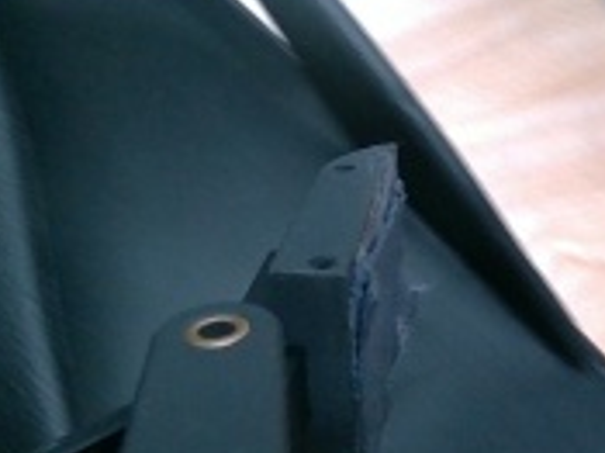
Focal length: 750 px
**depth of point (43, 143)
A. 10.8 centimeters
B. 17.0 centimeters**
B

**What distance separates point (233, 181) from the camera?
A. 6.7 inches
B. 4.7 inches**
A

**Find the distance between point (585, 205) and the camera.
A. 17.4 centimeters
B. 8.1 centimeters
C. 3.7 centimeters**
A

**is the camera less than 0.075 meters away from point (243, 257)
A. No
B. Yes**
A

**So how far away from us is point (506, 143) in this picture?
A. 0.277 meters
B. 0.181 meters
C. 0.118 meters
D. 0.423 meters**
B

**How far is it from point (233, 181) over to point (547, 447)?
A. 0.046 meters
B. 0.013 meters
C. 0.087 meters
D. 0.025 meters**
C

